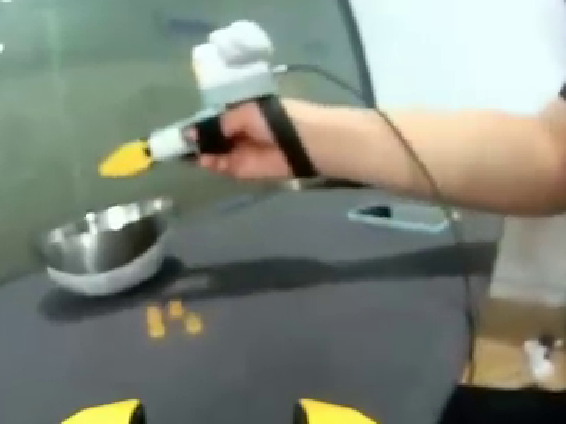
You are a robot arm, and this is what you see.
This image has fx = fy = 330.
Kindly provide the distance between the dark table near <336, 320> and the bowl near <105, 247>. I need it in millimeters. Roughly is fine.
around 227 mm

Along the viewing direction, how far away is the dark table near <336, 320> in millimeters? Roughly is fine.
around 250 mm

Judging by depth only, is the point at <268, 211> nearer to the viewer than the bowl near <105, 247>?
nope

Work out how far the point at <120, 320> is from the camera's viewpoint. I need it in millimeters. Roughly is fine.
around 287 mm

